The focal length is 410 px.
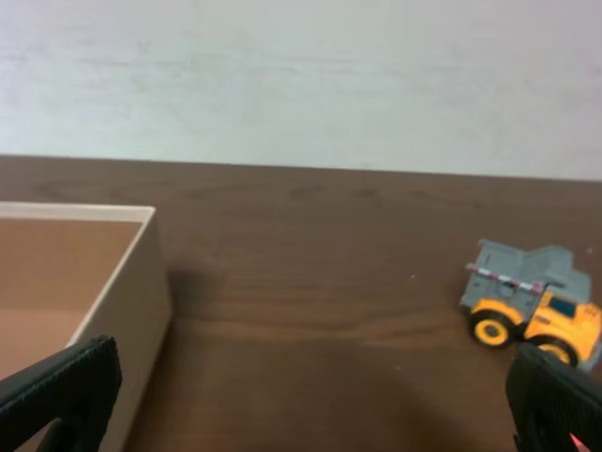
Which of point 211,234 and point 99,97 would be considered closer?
point 211,234

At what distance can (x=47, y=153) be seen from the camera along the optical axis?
1.998 feet

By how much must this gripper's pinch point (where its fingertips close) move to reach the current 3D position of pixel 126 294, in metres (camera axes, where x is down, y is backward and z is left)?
(0.007, -0.150, 0.106)

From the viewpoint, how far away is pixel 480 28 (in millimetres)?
506

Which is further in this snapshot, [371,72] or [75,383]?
[371,72]

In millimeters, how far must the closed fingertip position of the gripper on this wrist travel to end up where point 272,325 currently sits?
249

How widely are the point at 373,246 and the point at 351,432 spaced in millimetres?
217

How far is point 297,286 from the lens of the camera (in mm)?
382

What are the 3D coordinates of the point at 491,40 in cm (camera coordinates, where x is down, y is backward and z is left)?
(-23.8, -51.4, -24.4)

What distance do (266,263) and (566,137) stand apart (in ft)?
1.576

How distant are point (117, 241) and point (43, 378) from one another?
0.246m

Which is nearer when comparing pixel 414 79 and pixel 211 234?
pixel 211 234

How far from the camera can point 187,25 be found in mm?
512

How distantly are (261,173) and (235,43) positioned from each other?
175 mm

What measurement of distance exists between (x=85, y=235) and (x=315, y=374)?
19.5 centimetres

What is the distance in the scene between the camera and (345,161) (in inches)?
23.78

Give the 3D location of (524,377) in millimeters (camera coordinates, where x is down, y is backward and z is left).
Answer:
(33, -87, -49)

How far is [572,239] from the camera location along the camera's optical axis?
1.539 feet

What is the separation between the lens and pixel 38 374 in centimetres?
7.2

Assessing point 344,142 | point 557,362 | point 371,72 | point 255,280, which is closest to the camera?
point 557,362

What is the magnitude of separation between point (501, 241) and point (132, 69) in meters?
0.513

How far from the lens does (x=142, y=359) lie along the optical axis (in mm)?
277

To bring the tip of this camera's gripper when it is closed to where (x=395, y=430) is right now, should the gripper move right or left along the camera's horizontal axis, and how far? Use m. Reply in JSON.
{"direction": "right", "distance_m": 0.060}

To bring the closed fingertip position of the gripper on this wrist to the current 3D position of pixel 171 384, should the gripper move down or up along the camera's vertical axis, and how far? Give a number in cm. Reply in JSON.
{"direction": "down", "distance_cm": 7.7}

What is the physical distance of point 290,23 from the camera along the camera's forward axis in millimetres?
508

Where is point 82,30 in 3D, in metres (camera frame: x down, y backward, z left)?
(-0.249, -0.517, 0.279)

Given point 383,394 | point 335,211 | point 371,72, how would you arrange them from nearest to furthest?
point 383,394, point 335,211, point 371,72
